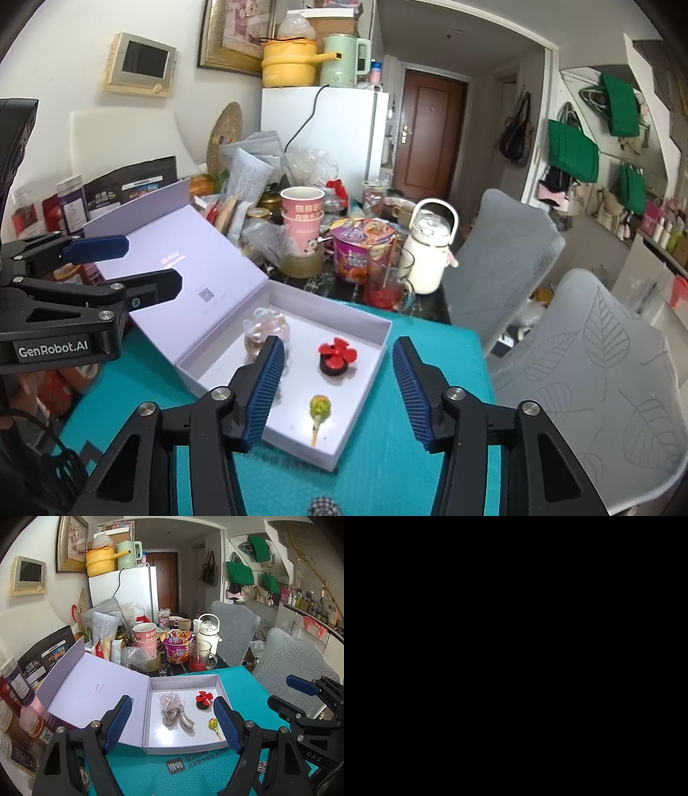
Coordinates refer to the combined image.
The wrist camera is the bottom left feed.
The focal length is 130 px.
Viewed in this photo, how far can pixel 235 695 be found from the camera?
397mm

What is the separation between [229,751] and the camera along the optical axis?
25.2cm

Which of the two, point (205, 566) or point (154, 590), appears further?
point (205, 566)

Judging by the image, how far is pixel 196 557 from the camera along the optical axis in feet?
7.458

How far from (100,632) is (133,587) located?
1.742 feet

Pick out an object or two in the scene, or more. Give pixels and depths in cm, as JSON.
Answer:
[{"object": "purple noodle bowl", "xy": [176, 647], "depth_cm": 50.9}, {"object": "teal mat", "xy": [241, 688], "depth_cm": 41.6}, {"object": "pale lilac box", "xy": [182, 750], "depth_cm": 24.4}, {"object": "lollipop", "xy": [213, 724], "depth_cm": 30.2}, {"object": "white jug", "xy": [207, 633], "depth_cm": 52.2}, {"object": "red fan", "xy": [203, 696], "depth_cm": 36.9}]

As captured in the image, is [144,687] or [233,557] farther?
[233,557]

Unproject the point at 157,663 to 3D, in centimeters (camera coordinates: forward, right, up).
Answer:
(54.1, -5.6, -0.8)

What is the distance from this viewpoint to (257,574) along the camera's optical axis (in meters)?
1.527

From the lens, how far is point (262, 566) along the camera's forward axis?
1442 mm

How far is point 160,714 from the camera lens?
35.8cm

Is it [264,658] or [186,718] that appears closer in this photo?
[186,718]

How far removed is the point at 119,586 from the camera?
76.1cm

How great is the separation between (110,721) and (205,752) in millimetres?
286

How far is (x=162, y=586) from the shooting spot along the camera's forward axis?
340.5 centimetres

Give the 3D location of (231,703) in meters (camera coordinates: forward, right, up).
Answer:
(0.376, 0.195, -0.132)

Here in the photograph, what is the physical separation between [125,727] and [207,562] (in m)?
2.497

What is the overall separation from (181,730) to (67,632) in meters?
0.414
